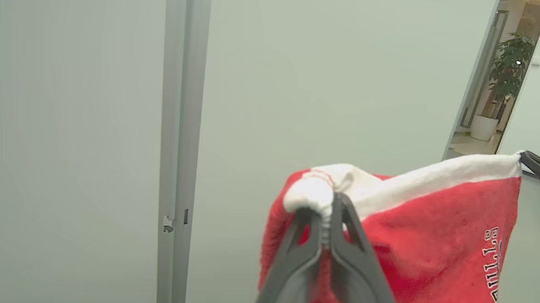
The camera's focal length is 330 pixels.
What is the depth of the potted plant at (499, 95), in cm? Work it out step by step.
Real span: about 131.6 cm
Opposite edges: (485, 140), (521, 32)
Apparent span = sqrt((521 - 485)^2 + (140 - 32)^2) = 114 px
Depth = focal length * real span / apparent span = 330 * 131.6 / 114 = 380.9 cm
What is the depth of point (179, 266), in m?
0.706
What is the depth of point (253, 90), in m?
0.662
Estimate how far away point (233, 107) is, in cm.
64.8
